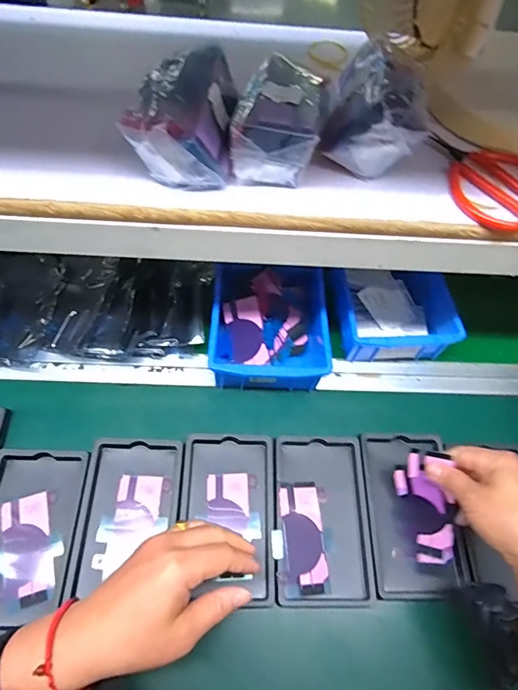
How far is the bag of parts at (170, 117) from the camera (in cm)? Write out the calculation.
Endpoints: (194, 49), (193, 190)
Physical span: about 10.9 cm
Apparent span = sqrt((194 - 193)^2 + (190 - 49)^2) = 141 px
Focal length: about 430 px
Depth = focal length * physical span / apparent span = 430 * 10.9 / 141 = 33.2 cm
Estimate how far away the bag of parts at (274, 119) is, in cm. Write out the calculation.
Endpoints: (302, 66), (250, 185)
Physical span: about 10.1 cm
Apparent span = sqrt((302 - 250)^2 + (185 - 66)^2) = 130 px
Depth = focal length * physical span / apparent span = 430 * 10.1 / 130 = 33.4 cm
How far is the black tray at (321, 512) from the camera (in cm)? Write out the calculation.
Endpoints: (320, 437), (324, 605)
Physical span: about 17.2 cm
Apparent span = sqrt((324 - 320)^2 + (605 - 437)^2) = 168 px
Depth = focal length * physical span / apparent span = 430 * 17.2 / 168 = 44.0 cm
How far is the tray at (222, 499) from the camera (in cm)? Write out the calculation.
Endpoints: (249, 435), (251, 605)
Physical span: about 17.1 cm
Apparent span = sqrt((251 - 249)^2 + (605 - 435)^2) = 170 px
Depth = focal length * physical span / apparent span = 430 * 17.1 / 170 = 43.3 cm
